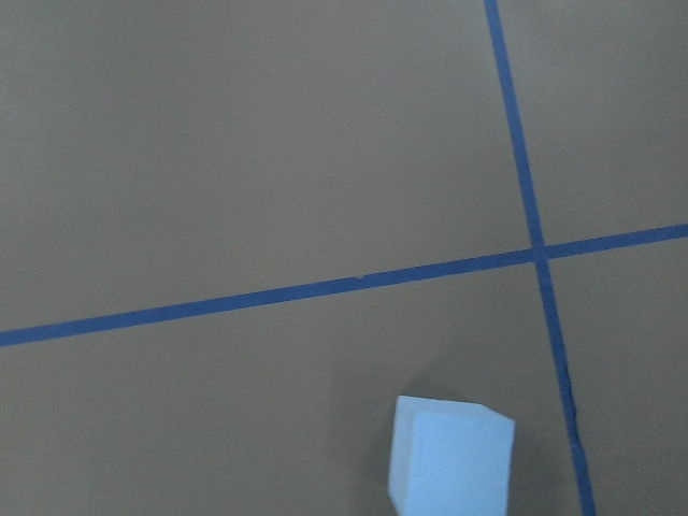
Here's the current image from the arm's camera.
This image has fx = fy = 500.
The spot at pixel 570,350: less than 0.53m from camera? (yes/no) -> Yes
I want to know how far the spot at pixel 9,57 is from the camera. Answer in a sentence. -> The spot at pixel 9,57 sits about 0.363m away.
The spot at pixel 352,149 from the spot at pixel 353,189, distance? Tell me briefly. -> About 0.030m apart.
